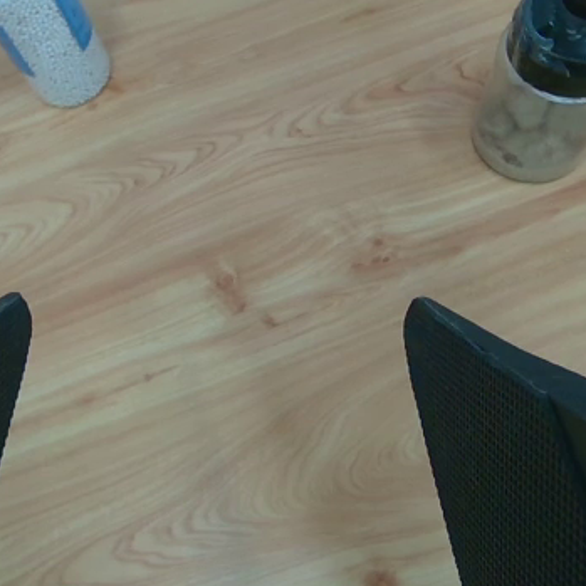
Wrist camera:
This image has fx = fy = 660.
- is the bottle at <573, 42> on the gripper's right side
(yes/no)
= yes
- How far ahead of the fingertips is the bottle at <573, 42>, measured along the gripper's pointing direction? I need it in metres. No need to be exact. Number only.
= 0.17
